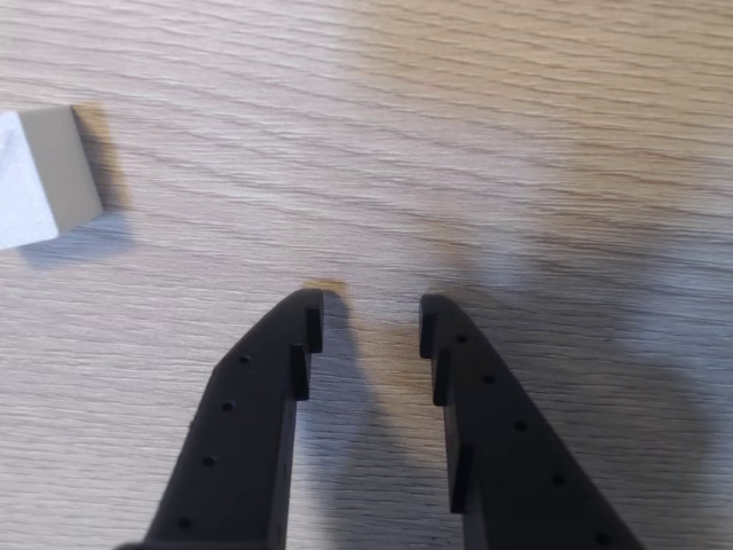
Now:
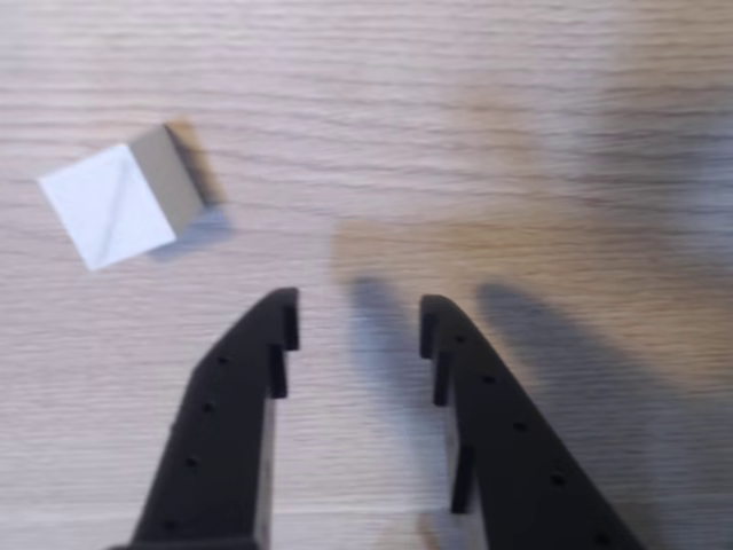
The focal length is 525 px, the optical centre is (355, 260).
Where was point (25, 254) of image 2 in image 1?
out of view
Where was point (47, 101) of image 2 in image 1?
out of view
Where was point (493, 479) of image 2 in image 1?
on the gripper
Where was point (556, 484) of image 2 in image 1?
on the gripper
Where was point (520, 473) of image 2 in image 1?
on the gripper
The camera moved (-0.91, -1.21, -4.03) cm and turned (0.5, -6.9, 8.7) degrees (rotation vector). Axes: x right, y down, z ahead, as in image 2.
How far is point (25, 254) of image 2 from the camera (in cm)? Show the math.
Match in image 1: out of view, so can't triangulate
Depth ≈ 17.0 cm
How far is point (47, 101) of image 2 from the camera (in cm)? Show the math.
Match in image 1: out of view, so can't triangulate
Depth ≈ 14.9 cm
